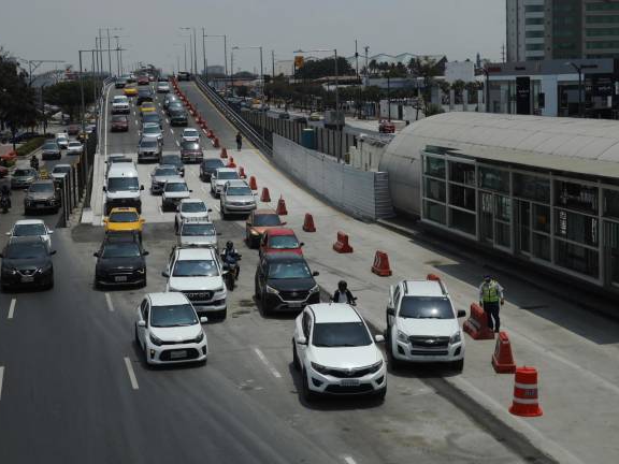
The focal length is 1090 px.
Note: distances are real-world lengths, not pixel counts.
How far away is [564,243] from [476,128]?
462 inches

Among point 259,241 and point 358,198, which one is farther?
point 358,198

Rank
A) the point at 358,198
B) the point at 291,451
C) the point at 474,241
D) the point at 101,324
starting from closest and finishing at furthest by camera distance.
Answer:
the point at 291,451
the point at 101,324
the point at 474,241
the point at 358,198

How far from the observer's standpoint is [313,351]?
69.8 feet

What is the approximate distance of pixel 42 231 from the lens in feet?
136

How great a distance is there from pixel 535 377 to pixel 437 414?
6.39 feet

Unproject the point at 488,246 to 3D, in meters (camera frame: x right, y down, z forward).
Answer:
(6.16, 0.50, 37.22)

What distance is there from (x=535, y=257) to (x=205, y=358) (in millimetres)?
13197

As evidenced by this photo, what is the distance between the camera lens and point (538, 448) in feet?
59.0

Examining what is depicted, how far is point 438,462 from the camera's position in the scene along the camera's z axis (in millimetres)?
17332

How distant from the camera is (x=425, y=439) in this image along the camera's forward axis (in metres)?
18.6

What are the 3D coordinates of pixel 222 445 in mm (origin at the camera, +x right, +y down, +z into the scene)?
(-1465, 3617, 18464)

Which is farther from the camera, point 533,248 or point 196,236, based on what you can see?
point 196,236

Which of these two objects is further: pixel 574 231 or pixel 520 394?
pixel 574 231

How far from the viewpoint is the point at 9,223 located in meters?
54.8

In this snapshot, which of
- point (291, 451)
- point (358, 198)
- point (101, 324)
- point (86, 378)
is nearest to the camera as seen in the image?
point (291, 451)

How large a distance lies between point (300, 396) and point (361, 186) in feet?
101

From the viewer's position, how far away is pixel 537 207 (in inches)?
1307

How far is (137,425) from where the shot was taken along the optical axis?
65.0 ft

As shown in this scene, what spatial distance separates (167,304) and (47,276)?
36.6ft

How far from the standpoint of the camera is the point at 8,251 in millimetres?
35746

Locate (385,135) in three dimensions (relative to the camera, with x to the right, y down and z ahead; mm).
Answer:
(5434, -6900, 77739)

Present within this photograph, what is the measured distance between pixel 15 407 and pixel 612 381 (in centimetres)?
1208
